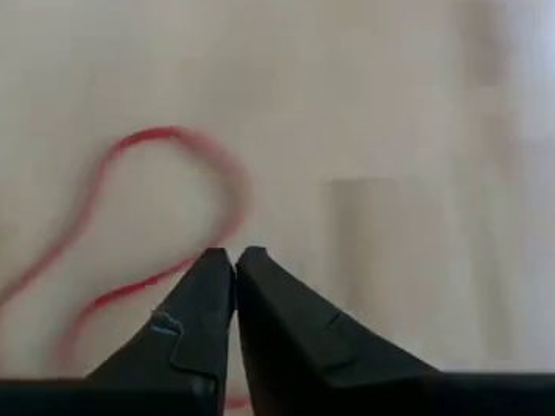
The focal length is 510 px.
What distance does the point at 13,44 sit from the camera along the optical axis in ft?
0.43

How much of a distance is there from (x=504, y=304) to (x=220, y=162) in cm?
9.0

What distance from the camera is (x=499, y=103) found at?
6.82 inches

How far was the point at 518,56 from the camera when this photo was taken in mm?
180

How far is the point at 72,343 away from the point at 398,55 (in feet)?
0.42

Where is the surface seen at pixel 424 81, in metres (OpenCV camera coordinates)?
(0.045, -0.040, 0.167)

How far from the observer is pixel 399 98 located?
0.16 meters

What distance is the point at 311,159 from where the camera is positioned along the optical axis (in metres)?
0.15

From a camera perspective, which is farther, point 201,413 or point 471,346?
point 471,346

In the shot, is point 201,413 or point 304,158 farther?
point 304,158

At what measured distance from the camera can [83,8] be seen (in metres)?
0.14

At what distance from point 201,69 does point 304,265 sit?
64mm

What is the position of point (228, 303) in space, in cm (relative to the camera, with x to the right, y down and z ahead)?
(-0.8, 1.5, 8.2)

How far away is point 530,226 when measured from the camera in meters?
0.17

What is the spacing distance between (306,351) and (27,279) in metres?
0.08

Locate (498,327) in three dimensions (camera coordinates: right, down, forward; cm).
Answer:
(6.0, 3.3, 15.4)

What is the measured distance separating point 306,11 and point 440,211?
7.3 cm

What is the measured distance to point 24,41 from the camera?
0.13 meters

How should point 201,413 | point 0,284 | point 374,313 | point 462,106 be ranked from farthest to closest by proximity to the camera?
1. point 462,106
2. point 374,313
3. point 0,284
4. point 201,413

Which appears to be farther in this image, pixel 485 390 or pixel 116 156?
pixel 116 156

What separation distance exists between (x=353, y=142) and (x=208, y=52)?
0.05 meters

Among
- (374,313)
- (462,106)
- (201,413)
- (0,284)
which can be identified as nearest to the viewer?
(201,413)

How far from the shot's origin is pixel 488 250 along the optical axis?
0.16 m
